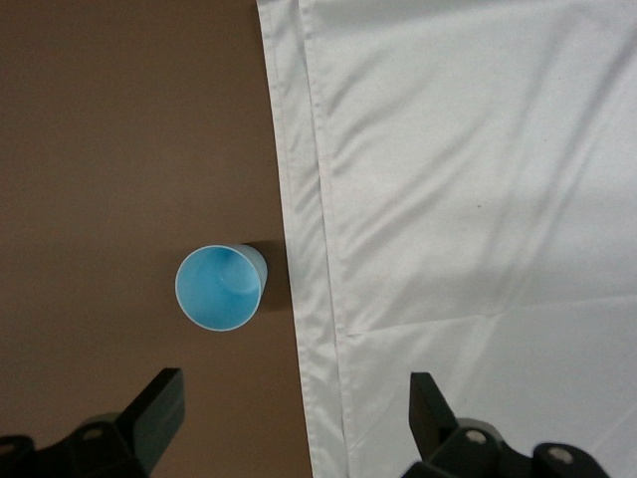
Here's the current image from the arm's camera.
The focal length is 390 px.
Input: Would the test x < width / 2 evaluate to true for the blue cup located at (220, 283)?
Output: Yes.
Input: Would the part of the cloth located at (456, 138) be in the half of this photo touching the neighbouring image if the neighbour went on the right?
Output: Yes.
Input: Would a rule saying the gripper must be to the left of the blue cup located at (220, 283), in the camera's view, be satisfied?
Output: No.
